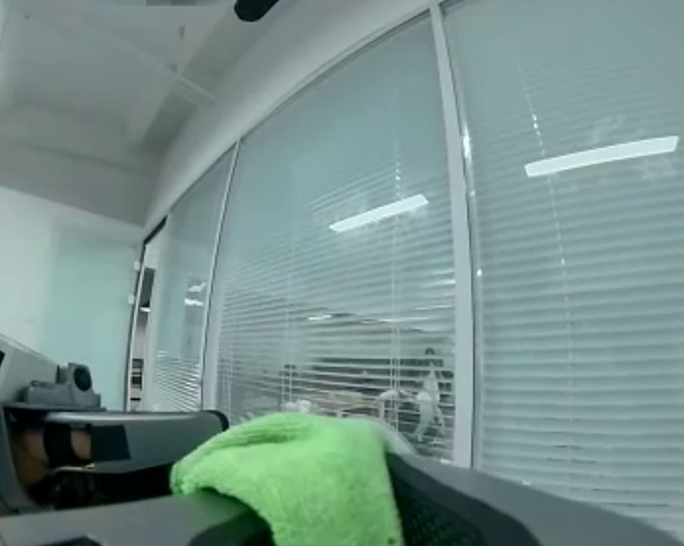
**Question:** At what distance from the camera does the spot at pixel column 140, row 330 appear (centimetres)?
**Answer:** Around 264 cm.

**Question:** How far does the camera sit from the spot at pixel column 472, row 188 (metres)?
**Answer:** I'd estimate 0.57 m.

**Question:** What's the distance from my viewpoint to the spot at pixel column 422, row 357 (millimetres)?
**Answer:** I'd estimate 561 mm.

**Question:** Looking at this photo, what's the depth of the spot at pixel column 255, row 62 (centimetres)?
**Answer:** Maybe 176 cm.

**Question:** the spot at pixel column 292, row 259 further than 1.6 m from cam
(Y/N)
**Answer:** N

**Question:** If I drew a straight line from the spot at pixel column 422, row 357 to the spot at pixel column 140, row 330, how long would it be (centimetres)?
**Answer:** They're about 301 cm apart.

